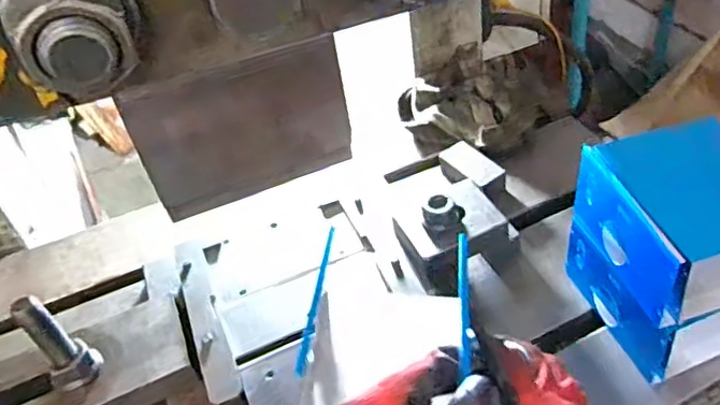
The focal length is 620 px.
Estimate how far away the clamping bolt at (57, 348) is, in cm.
50.3
